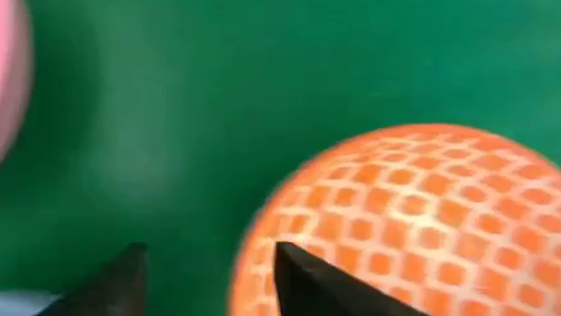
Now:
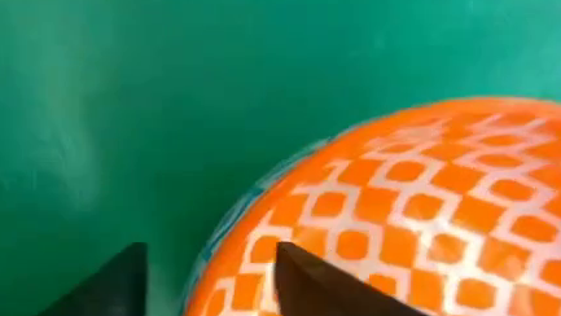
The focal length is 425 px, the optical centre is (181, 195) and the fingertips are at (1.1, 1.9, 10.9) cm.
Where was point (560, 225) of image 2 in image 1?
[509, 224]
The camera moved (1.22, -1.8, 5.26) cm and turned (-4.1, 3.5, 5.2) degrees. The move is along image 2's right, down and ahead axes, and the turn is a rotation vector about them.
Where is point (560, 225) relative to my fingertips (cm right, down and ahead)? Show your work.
Match in image 1: (509, 224)
Lens distortion: small
Without the rotation = (509, 224) rotated by (4.1, -3.5, -5.2) degrees = (469, 166)
Parallax in x = 469 − 560 = -91 px
Pixels from centre = 469 − 181 = 288 px
Depth = (focal length × move right − pixels from centre × move ahead) / parallax = (425 × 1.22 − 288 × 5.26) / (-91) = (518.5 − 1514.88) / (-91) = -996.38 / (-91) = 10.9 cm
Right of the camera ≈ 9.9 cm
Down from the camera ≈ 0.8 cm
Offset = (right, down, depth) − fingertips = (9.9, 0.8, 10.9) − (1.1, 1.9, 10.9) = (8.8, -1.1, 0.0) cm
Between the fingers? no
